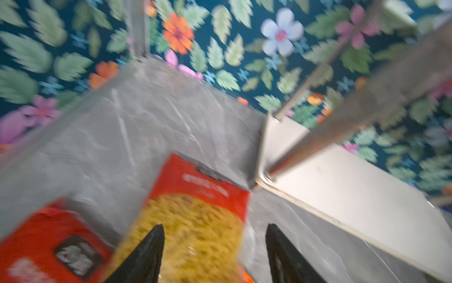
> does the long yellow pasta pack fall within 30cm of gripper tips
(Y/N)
Y
